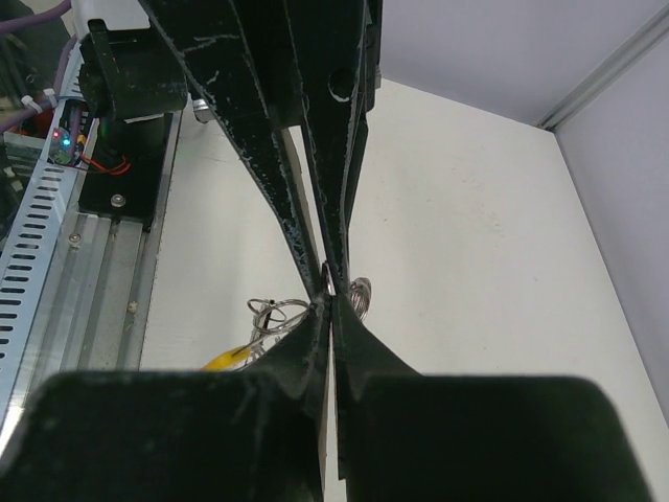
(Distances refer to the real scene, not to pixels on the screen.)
Input: Determine the distance from the point at 439,59 to the point at 86,123.
Output: 57.9 centimetres
Input: Has the point at 386,266 got more than 20 centimetres of space between it and the camera?
Output: yep
Input: Does the point at 229,207 fall at a range of less than 96 centimetres from the camera?
Output: yep
